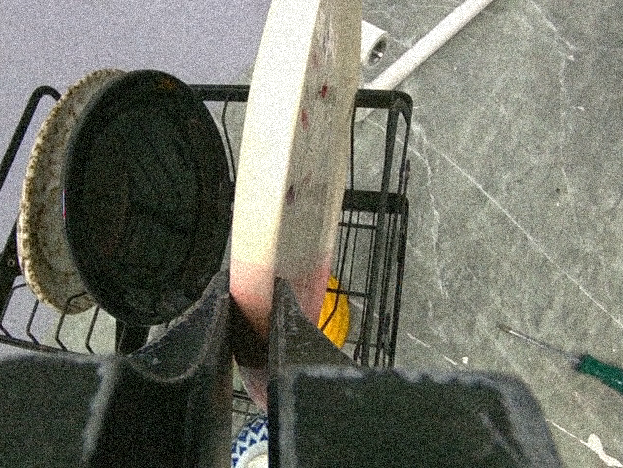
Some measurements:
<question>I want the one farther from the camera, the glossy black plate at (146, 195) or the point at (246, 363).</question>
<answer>the glossy black plate at (146, 195)</answer>
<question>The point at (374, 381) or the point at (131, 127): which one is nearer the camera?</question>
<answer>the point at (374, 381)</answer>
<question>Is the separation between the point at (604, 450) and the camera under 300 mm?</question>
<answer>no</answer>
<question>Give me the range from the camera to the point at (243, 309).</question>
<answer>108 mm</answer>
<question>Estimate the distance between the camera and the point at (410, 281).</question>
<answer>481 mm</answer>
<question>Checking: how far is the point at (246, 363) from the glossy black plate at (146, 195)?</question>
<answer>163 mm</answer>
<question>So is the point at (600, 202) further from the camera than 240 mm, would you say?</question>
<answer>yes</answer>
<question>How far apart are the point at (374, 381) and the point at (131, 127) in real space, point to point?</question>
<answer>234 mm</answer>
